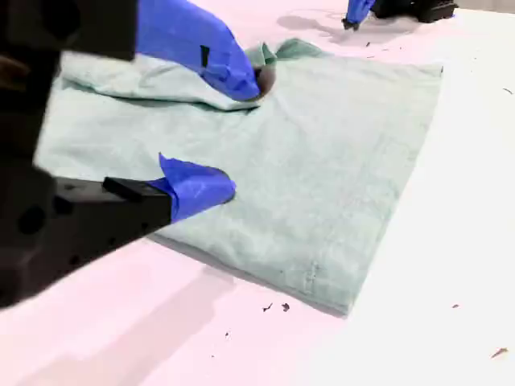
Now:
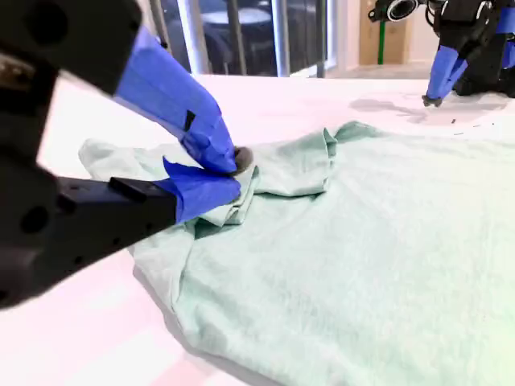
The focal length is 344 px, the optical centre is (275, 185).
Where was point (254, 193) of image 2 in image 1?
[191, 104]
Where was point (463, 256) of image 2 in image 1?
[356, 162]
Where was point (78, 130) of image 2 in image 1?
out of view
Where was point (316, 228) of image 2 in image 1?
[246, 138]
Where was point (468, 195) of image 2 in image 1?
[375, 115]
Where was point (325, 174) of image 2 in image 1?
hidden
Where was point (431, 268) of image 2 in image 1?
[330, 170]
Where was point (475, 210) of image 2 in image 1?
[376, 127]
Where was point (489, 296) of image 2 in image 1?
[365, 189]
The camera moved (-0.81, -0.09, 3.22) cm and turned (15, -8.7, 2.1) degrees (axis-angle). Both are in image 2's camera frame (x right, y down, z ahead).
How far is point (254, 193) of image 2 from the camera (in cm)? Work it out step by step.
Match in image 1: (191, 104)
Lens distortion: too large to triangulate
Depth by eye ~ 24.5 cm
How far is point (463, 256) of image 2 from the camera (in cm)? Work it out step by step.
Match in image 1: (356, 162)
Lens distortion: too large to triangulate
Depth by eye ~ 17.3 cm
